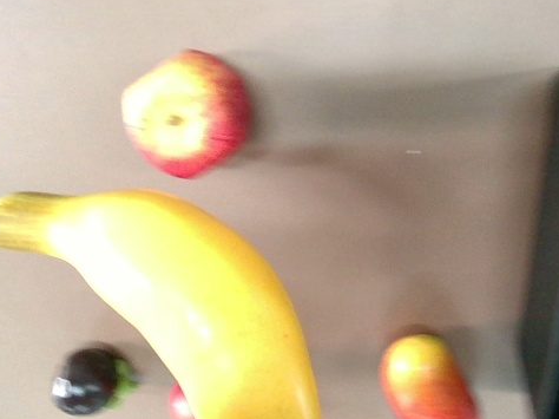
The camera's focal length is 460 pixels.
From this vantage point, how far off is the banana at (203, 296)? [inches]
I'd say 4.4 inches.
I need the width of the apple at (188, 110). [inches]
3.0 inches, roughly.
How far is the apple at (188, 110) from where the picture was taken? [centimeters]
The apple at (188, 110) sits about 26.0 centimeters away.
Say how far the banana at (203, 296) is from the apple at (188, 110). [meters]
Around 0.184 meters.
